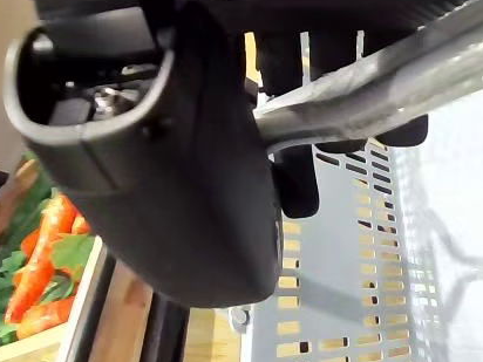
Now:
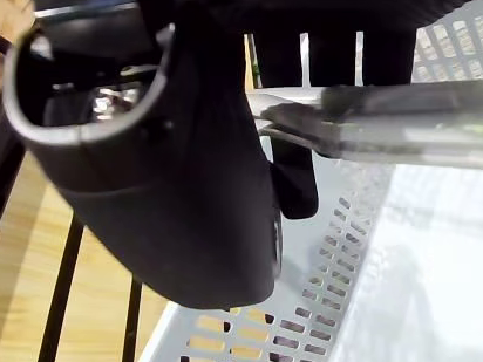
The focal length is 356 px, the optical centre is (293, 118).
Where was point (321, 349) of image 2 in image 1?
out of view
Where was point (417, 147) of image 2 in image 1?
moved
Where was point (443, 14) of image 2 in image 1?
on the gripper
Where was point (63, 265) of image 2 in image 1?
hidden
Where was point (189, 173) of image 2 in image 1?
on the gripper
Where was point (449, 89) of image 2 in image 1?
moved
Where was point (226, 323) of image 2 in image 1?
out of view
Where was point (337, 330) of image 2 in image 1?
out of view
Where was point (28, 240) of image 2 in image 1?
hidden
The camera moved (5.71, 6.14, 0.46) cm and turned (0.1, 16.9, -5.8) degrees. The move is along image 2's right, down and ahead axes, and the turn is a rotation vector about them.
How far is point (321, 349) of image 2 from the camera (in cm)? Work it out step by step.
Match in image 1: out of view, so can't triangulate
Depth ≈ 30.5 cm
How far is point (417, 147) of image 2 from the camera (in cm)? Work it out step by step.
Match in image 1: it moved, so can't triangulate
Depth ≈ 7.8 cm
